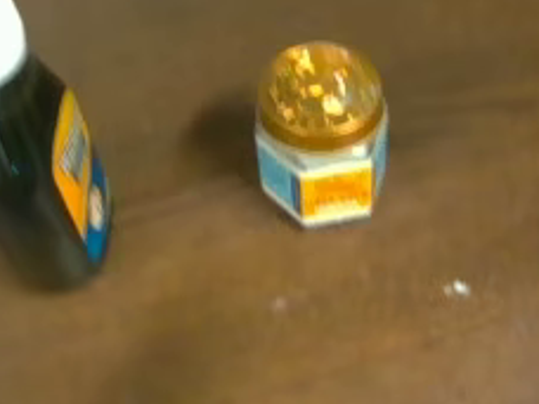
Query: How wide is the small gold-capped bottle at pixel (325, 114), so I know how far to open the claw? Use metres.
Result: 0.040 metres, roughly.
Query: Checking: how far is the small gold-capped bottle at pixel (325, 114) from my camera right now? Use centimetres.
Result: 23.1 centimetres or so.
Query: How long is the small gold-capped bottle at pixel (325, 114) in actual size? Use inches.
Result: Approximately 2.4 inches.
